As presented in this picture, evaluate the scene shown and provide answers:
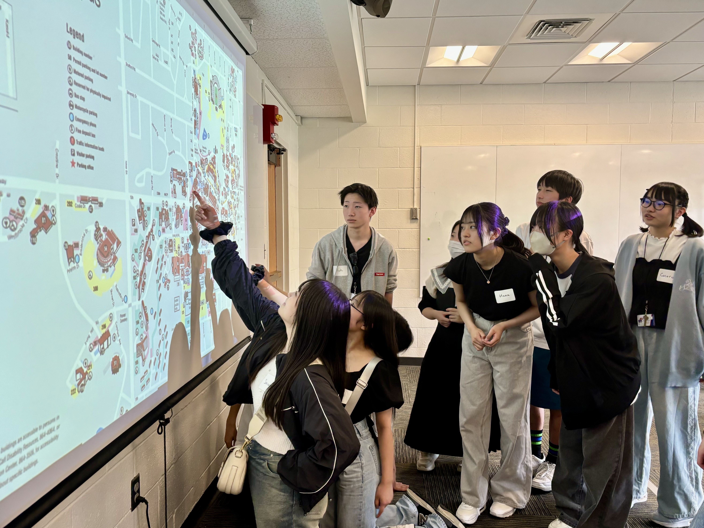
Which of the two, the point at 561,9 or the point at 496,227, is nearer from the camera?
the point at 496,227

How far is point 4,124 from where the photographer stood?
0.77 m

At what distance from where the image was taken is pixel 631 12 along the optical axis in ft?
9.69

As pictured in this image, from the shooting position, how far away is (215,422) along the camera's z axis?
7.30 feet

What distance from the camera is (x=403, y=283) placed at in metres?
4.57

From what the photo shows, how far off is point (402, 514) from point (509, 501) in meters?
0.57

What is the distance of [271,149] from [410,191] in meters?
1.49

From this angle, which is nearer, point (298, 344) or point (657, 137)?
point (298, 344)

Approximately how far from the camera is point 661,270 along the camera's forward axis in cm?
202

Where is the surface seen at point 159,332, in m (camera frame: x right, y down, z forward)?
(-0.58, 0.21, 1.33)

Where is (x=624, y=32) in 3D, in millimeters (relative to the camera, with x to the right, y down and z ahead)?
(2013, -1713, 3264)

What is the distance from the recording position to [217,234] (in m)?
1.63

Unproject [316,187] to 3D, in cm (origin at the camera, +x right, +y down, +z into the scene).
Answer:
(-37, -79, 458)

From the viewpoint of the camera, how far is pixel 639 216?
428 cm

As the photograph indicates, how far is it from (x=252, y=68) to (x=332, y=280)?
1462 millimetres

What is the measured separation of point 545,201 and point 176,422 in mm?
2138

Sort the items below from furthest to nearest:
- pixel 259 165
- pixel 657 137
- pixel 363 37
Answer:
pixel 657 137 > pixel 363 37 > pixel 259 165

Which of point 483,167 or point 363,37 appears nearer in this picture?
point 363,37

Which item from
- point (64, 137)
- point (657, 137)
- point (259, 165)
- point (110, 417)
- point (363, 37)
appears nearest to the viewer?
point (64, 137)

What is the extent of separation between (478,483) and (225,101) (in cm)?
207

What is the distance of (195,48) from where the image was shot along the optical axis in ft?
5.24

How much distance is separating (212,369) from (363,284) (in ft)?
3.23

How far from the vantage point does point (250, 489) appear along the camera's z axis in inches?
57.3
